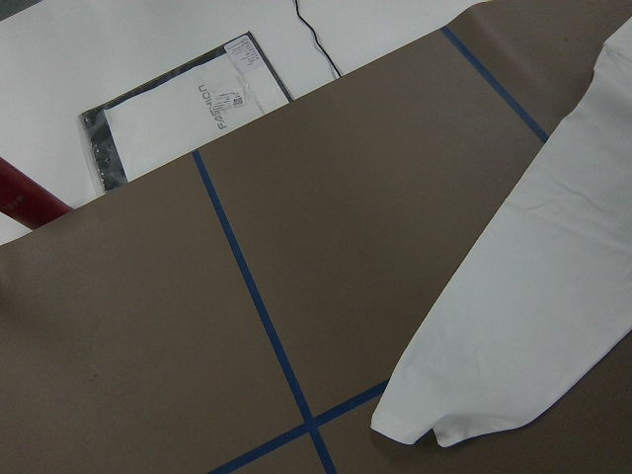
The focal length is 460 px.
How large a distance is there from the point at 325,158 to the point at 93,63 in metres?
0.60

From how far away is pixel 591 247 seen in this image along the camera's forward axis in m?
0.50

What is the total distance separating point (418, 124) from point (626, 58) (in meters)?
0.28

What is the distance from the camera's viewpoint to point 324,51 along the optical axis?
2.705 ft

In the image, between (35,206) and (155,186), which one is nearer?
(155,186)

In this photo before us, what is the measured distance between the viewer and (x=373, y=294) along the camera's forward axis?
20.48 inches

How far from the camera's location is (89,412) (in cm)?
52.1

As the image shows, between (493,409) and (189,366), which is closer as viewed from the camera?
(493,409)

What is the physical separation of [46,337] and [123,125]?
421 mm

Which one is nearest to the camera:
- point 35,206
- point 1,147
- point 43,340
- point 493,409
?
point 493,409

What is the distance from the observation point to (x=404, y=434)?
44.8cm

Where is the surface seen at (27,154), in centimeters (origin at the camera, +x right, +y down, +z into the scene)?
(-53.4, -15.7, 84.4)

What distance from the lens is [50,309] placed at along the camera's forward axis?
583 millimetres

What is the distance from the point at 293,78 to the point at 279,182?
0.29m

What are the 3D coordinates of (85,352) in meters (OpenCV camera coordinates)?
(-0.278, 0.135, 0.551)

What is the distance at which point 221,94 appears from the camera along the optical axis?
32.39 inches

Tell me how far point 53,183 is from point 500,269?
0.74 meters

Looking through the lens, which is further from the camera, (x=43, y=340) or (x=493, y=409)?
(x=43, y=340)

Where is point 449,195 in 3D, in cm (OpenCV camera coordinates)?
(16.1, -5.4, 55.4)

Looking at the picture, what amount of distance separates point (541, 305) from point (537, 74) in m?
0.32

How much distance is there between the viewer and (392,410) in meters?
0.46

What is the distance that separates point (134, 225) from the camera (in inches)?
24.18

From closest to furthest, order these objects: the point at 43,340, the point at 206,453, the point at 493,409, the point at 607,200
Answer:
the point at 493,409 → the point at 206,453 → the point at 607,200 → the point at 43,340
